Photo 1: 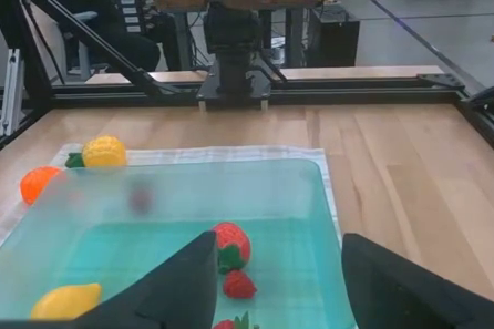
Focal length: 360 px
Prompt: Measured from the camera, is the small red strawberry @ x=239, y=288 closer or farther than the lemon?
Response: closer

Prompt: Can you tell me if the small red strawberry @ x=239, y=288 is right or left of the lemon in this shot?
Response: right

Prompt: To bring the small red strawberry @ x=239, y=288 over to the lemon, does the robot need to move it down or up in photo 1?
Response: up

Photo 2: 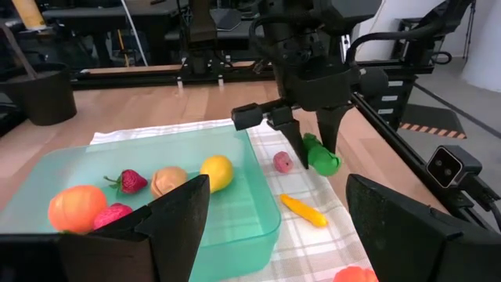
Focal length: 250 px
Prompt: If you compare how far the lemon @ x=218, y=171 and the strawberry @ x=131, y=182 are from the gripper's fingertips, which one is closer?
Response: the lemon

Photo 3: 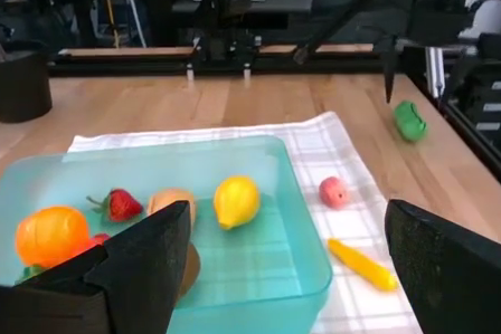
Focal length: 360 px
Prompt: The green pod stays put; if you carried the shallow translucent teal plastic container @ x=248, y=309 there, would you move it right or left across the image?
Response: right

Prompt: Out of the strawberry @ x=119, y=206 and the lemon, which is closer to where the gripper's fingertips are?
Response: the lemon

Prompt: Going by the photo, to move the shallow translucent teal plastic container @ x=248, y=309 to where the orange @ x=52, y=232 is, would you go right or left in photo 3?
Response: left

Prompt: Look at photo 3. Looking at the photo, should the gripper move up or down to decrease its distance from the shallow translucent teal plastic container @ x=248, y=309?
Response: down

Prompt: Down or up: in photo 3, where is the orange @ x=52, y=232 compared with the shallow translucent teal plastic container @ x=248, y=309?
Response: up

